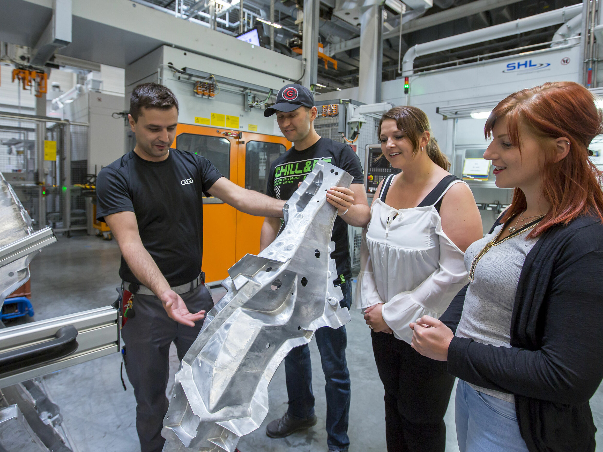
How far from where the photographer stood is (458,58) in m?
7.28

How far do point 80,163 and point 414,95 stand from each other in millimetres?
6422

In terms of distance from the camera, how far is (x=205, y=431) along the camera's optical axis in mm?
725

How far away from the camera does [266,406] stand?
2.61 ft

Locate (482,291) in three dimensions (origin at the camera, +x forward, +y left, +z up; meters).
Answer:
(0.88, -0.42, -0.15)

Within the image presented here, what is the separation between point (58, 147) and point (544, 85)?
320 inches

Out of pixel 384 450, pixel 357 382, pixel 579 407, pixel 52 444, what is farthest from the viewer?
pixel 357 382

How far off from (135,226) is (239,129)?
288 centimetres

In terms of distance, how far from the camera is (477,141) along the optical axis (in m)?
4.67

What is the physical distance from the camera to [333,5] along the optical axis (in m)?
4.83

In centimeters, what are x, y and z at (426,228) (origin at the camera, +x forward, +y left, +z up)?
(118, -40, -1)

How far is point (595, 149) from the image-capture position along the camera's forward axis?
12.1ft

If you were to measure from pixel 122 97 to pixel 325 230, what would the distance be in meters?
8.76

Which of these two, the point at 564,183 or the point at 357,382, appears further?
the point at 357,382

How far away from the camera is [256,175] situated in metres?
4.32

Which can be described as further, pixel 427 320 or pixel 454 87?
pixel 454 87

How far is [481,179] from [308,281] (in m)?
3.71

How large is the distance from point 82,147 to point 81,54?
4711 millimetres

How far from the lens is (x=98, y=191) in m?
1.32

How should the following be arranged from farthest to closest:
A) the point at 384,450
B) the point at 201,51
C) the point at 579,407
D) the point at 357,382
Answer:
the point at 201,51 → the point at 357,382 → the point at 384,450 → the point at 579,407

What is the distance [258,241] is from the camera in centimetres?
430

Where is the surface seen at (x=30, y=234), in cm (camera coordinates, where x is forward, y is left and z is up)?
(129, 101, -3)

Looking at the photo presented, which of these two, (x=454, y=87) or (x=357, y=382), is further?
(x=454, y=87)
